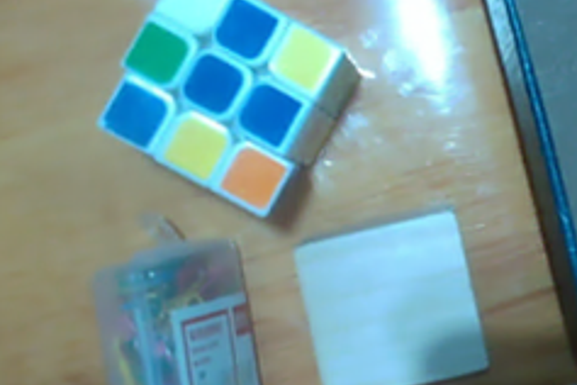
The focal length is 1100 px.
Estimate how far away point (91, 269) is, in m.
0.374
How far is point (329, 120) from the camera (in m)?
0.358
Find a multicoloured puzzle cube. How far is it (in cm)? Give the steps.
Location: (239, 81)
Edge pixels: (182, 173), (275, 10)
Size in pixels = √((275 − 182)² + (173 − 10)²) = 188 px
Physical size ≈ 5.4 cm
Distance = focal length × physical size ÷ size in pixels = 1100 × 5.4 ÷ 188 = 31.6 cm
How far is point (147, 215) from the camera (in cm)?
37.4
